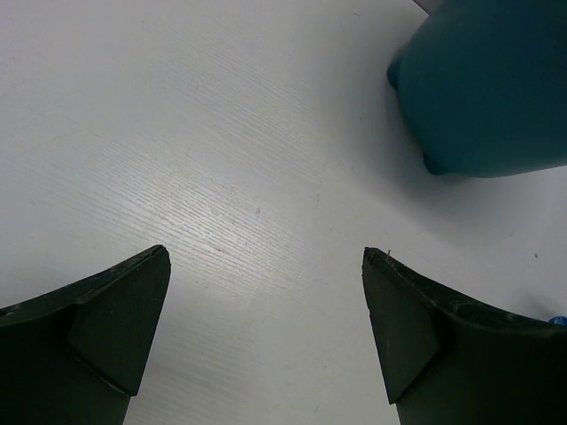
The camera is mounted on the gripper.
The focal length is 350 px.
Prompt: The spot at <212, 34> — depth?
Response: ~332 millimetres

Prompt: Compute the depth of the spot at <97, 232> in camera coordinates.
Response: ~271 millimetres

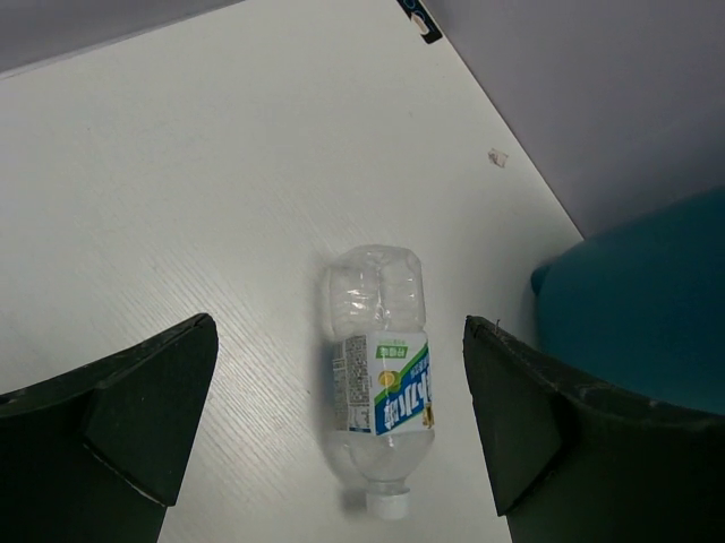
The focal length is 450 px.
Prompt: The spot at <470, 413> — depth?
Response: ~413 millimetres

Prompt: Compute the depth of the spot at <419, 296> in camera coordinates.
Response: ~341 millimetres

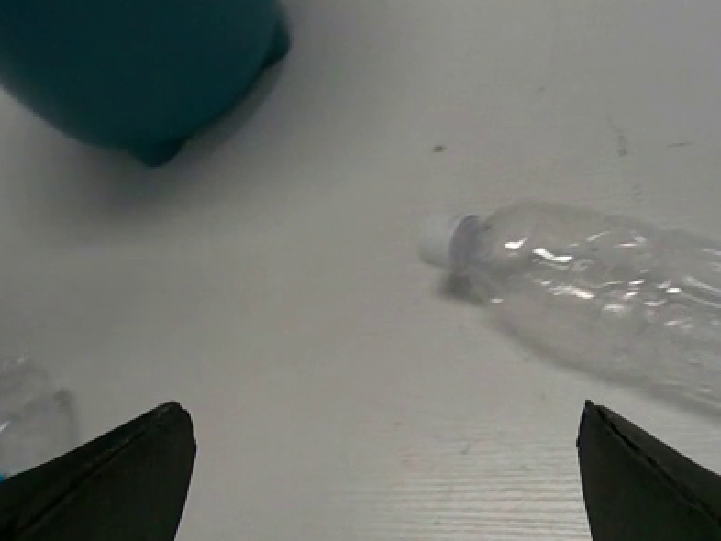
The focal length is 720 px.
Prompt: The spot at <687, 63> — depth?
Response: ~426 millimetres

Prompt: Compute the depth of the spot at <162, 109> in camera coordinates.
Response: ~497 millimetres

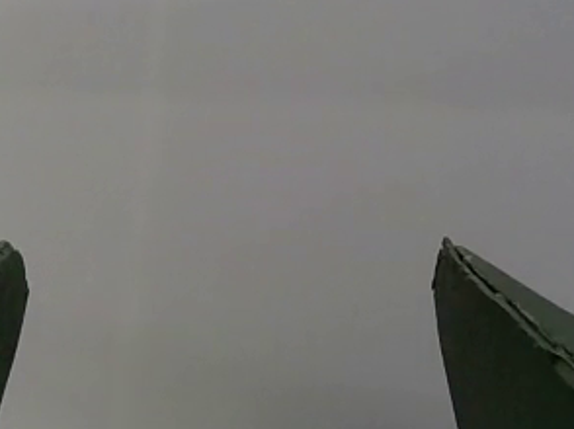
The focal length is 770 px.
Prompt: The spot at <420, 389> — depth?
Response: ~342 millimetres

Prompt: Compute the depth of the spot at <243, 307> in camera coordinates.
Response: ~387 millimetres

